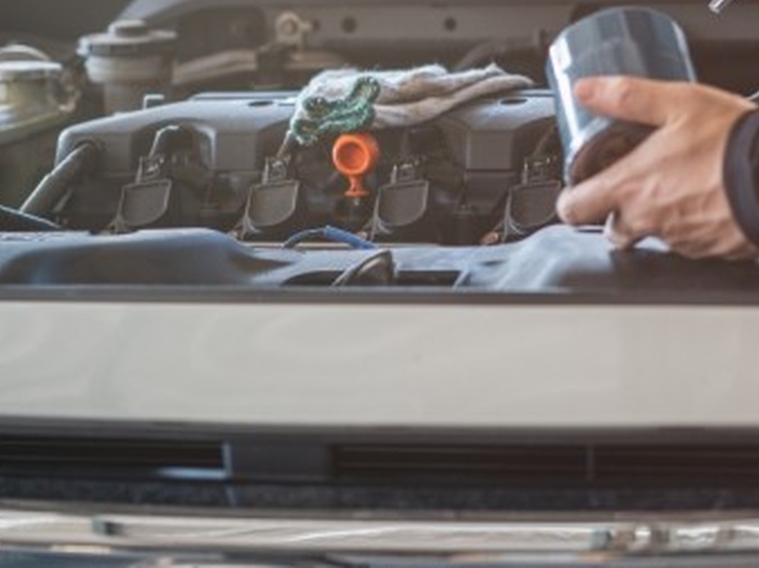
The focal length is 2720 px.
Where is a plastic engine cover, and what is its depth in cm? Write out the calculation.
Position in the image: (305, 181)
Endpoints: (57, 154), (552, 172)
Size in pixels = √((552 − 57)² + (172 − 154)²) = 495 px
Real size ≈ 38.6 cm
Distance = focal length × real size / size in pixels = 2720 × 38.6 / 495 = 212.1 cm
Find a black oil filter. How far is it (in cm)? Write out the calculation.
Position in the image: (611, 57)
Endpoints: (566, 181), (647, 10)
Size in pixels = √((647 − 566)² + (181 − 10)²) = 189 px
Real size ≈ 12.5 cm
Distance = focal length × real size / size in pixels = 2720 × 12.5 / 189 = 179.9 cm
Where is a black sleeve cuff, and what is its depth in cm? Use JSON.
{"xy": [748, 183], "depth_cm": 164.6}
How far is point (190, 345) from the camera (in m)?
1.69
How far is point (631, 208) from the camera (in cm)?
169.7
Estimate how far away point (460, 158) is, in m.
2.10
